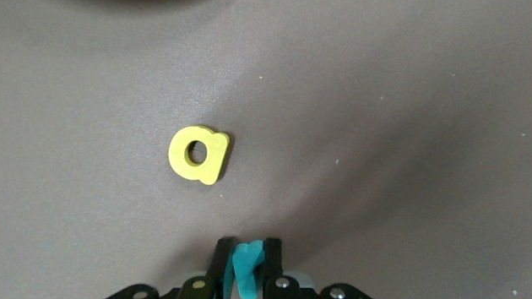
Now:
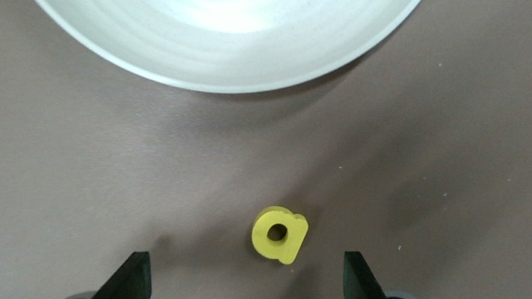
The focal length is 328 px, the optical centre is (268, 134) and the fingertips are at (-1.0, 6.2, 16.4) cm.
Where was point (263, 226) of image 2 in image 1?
[180, 144]
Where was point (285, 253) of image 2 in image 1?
[206, 173]
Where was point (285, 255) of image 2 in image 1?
[206, 175]
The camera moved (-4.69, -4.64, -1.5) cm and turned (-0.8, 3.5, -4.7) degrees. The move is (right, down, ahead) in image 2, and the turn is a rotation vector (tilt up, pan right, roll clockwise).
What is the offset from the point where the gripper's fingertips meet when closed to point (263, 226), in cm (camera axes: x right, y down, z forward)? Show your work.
In image 1: (180, 144)
Lens distortion: small
With the camera's turn undone = (180, 144) rotated by (0.8, -3.5, 4.7) degrees = (158, 131)
Parallax in x = 158 - 263 = -105 px
Pixels from centre = 158 - 268 = -110 px
Depth = (focal length * move right - pixels from centre * move ahead) / parallax = (328 * (-4.69) - (-110) * (-1.5)) / (-105) = (-1538.32 - 165) / (-105) = -1703.32 / (-105) = 16.2 cm
Right of the camera = (x - centre x) * depth / focal length = (263 - 268) * 16.2 / 328 = -0.2 cm
Down from the camera = (y - centre y) * depth / focal length = (226 - 134) * 16.2 / 328 = 4.5 cm
From the fingertips = (right, down, depth) - fingertips = (-0.2, 4.5, 16.2) - (-1.0, 6.2, 16.4) = (0.8, -1.7, -0.2) cm
Between the fingers? maybe
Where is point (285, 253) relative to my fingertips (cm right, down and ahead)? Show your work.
In image 1: (206, 173)
Lens distortion: small
With the camera's turn undone = (206, 173) rotated by (0.8, -3.5, 4.7) degrees = (182, 163)
Parallax in x = 182 - 285 = -103 px
Pixels from centre = 182 - 268 = -86 px
Depth = (focal length * move right - pixels from centre * move ahead) / parallax = (328 * (-4.69) - (-86) * (-1.5)) / (-103) = (-1538.32 - 129) / (-103) = -1667.32 / (-103) = 16.2 cm
Right of the camera = (x - centre x) * depth / focal length = (285 - 268) * 16.2 / 328 = 0.8 cm
Down from the camera = (y - centre y) * depth / focal length = (253 - 134) * 16.2 / 328 = 5.9 cm
From the fingertips = (right, down, depth) - fingertips = (0.8, 5.9, 16.2) - (-1.0, 6.2, 16.4) = (1.8, -0.3, -0.2) cm
Between the fingers? yes
